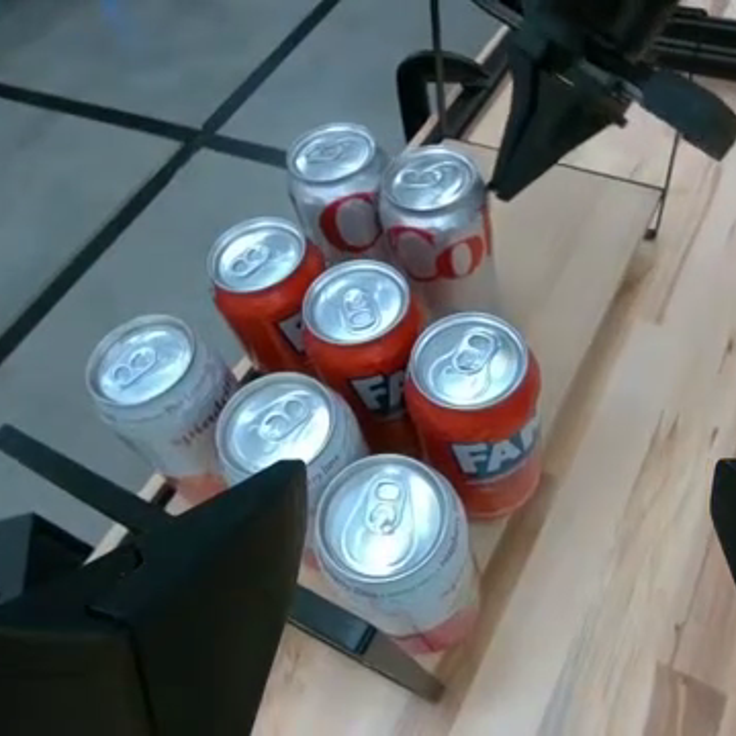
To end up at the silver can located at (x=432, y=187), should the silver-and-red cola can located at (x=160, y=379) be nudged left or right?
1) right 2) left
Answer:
1) right
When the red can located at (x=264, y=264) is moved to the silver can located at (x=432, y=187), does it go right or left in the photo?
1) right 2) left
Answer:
1) right
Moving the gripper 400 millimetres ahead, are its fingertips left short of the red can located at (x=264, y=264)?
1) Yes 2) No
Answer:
2) No
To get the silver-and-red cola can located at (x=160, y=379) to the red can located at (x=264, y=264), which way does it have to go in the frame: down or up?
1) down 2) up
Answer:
2) up
